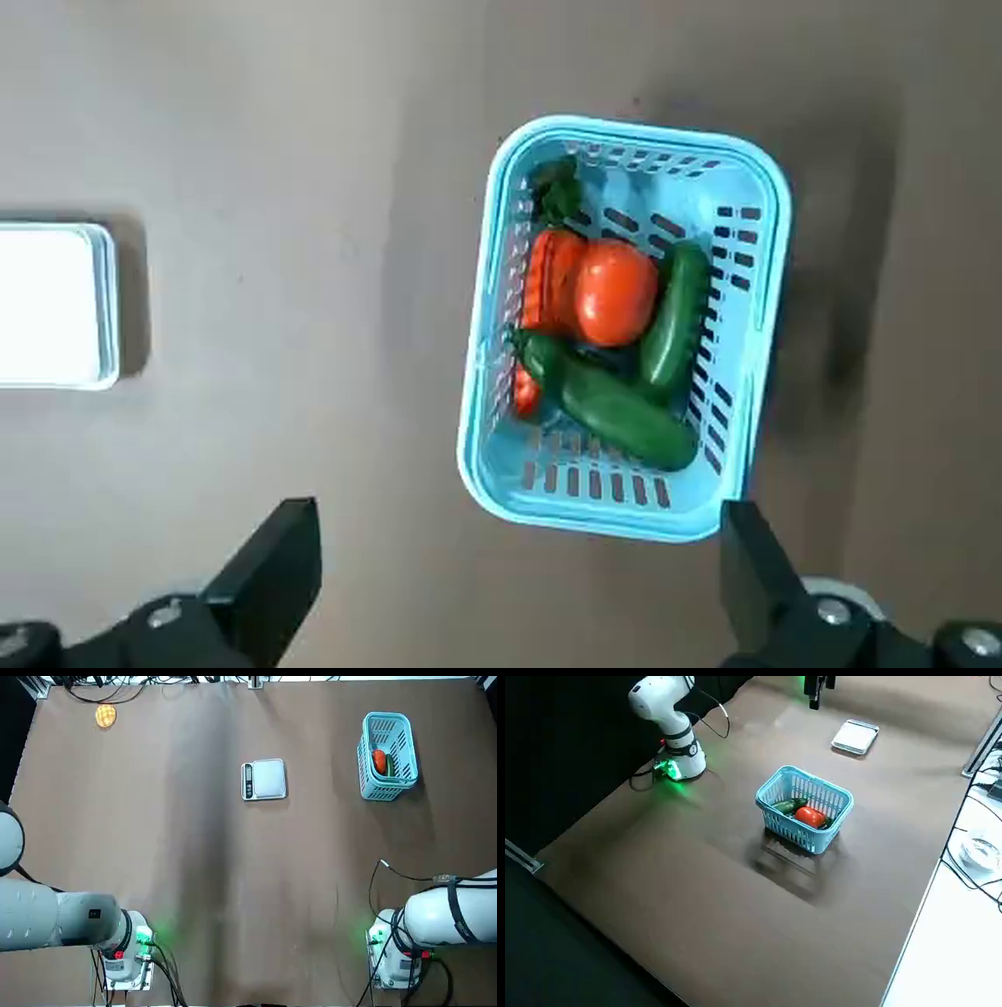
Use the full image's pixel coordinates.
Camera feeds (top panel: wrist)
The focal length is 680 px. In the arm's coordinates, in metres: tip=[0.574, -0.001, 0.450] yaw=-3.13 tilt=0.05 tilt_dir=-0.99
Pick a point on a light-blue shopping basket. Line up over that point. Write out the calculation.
Light-blue shopping basket: at (639, 135)
Where the gripper would land: (566, 299)
Offset right in the image ≈ 0.050 m
Offset up in the image ≈ 0.118 m
Image right, in the arm's axes = (cos(yaw), sin(yaw)) = (cos(-3.13), sin(-3.13)) = (-1.000, -0.012)
Image up, in the arm's axes = (-sin(yaw), cos(yaw)) = (0.012, -1.000)
Move = offset right × image right + offset up × image up = 0.050 × (-1.000, -0.012) + 0.118 × (0.012, -1.000) = (-0.049, -0.119) m
Target = tip + move = (0.574, -0.001) + (-0.049, -0.119) = (0.525, -0.120) m
Length of the move = √((-0.049)² + (-0.119)²) = 0.129 m
Lined up already (within 0.02 m)? 0.129 ≥ 0.02, so no
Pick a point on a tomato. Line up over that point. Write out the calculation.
Tomato: at (613, 292)
Where the gripper would land: (566, 299)
Offset right in the image ≈ 0.036 m
Offset up in the image ≈ 0.008 m
Image right, in the arm's axes = (cos(yaw), sin(yaw)) = (cos(-3.13), sin(-3.13)) = (-1.000, -0.012)
Image up, in the arm's axes = (-sin(yaw), cos(yaw)) = (0.012, -1.000)
Move = offset right × image right + offset up × image up = 0.036 × (-1.000, -0.012) + 0.008 × (0.012, -1.000) = (-0.036, -0.008) m
Target = tip + move = (0.574, -0.001) + (-0.036, -0.008) = (0.538, -0.009) m
Length of the move = √((-0.036)² + (-0.008)²) = 0.037 m
Lined up already (within 0.02 m)? 0.037 ≥ 0.02, so no
